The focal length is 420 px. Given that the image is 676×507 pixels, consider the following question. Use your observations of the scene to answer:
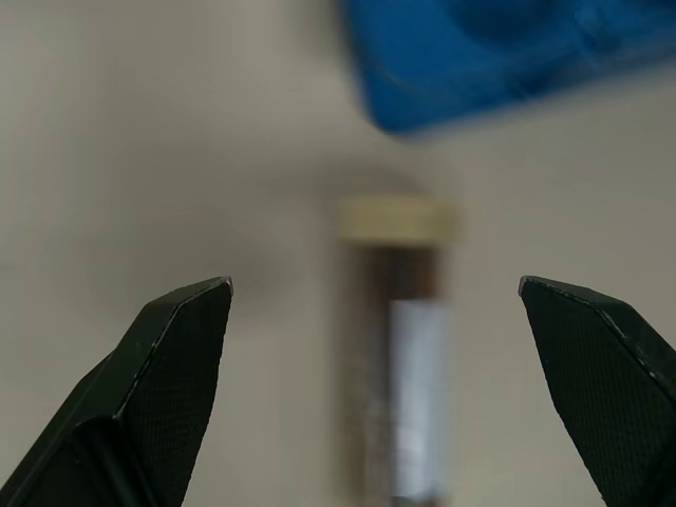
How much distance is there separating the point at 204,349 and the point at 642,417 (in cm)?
7.5

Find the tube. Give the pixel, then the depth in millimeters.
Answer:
[397, 349], 133 millimeters

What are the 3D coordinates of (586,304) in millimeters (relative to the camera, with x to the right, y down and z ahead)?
(45, 9, 76)

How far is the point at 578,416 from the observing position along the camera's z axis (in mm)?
78

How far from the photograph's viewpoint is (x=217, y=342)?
0.294 feet

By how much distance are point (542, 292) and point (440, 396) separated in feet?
0.199

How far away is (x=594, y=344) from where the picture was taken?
7.3cm

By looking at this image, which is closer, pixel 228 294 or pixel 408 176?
pixel 228 294

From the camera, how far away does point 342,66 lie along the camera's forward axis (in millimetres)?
150

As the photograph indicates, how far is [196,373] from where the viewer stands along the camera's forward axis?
78 millimetres

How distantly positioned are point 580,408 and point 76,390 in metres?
0.085

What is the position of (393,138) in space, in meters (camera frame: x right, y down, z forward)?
(0.019, -0.041, 0.148)

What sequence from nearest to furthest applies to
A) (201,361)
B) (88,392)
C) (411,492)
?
1. (88,392)
2. (201,361)
3. (411,492)

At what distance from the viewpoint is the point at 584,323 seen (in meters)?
0.076

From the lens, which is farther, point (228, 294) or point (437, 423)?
point (437, 423)

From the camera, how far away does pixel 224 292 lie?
0.095m

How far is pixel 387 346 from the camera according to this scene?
13.4 cm
